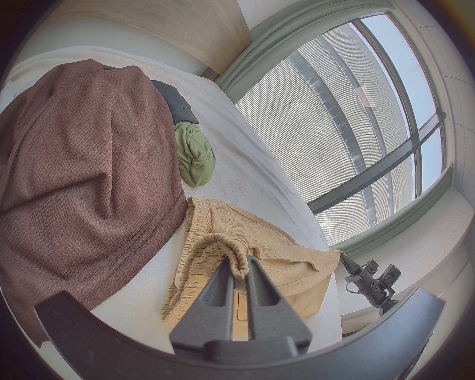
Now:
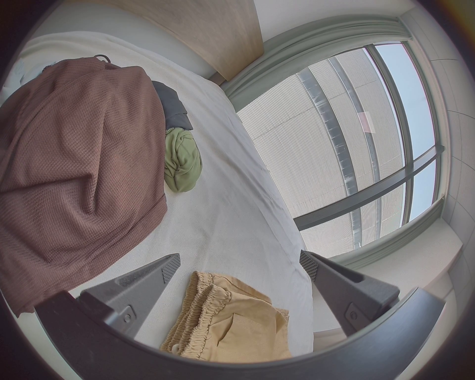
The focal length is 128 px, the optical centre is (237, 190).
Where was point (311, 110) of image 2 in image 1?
[307, 92]
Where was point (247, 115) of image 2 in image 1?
[245, 106]
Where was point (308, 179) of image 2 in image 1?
[316, 161]
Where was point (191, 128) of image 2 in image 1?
[197, 121]
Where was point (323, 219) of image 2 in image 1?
[337, 200]
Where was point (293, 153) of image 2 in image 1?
[298, 137]
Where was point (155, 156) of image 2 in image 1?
[168, 151]
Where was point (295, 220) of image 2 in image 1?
[308, 204]
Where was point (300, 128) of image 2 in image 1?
[301, 110]
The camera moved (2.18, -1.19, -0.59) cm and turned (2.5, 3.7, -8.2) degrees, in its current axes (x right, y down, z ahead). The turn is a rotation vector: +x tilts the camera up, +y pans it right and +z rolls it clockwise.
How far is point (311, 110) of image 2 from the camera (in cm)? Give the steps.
Same point in image 1: (307, 92)
Lens distortion: too large to triangulate
Depth ~ 91.7 cm
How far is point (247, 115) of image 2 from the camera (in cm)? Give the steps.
Same point in image 1: (245, 106)
Lens distortion: too large to triangulate
Depth ~ 105.8 cm
